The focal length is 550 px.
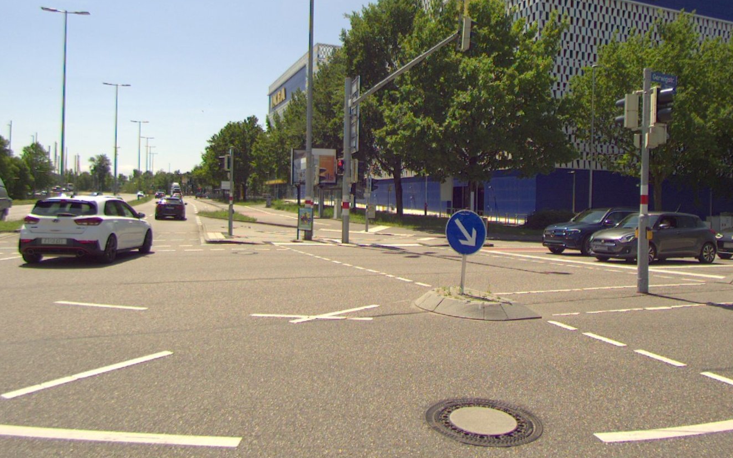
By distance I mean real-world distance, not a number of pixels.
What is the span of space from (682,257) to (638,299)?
32.3 feet

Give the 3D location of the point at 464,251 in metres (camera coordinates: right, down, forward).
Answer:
(1.33, 0.29, 7.47)

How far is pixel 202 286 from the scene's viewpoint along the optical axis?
874 centimetres

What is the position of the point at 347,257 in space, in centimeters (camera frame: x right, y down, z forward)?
(-50, 68, 1391)

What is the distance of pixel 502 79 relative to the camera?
3188 cm

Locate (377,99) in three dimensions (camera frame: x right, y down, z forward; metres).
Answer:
(0.90, -9.94, 43.34)

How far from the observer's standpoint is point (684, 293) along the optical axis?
859cm

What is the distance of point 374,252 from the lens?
51.9 feet

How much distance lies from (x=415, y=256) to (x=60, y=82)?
28.5m

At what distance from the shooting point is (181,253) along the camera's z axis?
45.7ft

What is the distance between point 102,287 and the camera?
8505 mm

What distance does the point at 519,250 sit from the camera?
18476 millimetres

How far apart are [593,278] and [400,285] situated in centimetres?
379

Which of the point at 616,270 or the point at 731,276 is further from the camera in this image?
the point at 616,270

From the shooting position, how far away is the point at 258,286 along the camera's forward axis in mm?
8772

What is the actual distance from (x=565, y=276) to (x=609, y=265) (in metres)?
3.24

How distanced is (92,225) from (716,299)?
1150cm

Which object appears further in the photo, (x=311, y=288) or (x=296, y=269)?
(x=296, y=269)

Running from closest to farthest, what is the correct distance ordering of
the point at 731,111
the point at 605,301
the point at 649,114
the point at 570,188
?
the point at 605,301, the point at 649,114, the point at 731,111, the point at 570,188

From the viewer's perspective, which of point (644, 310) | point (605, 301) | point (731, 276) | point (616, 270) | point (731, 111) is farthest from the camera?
point (731, 111)

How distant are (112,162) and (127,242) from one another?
156 feet

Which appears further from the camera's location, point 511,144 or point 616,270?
point 511,144

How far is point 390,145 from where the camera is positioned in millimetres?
38880
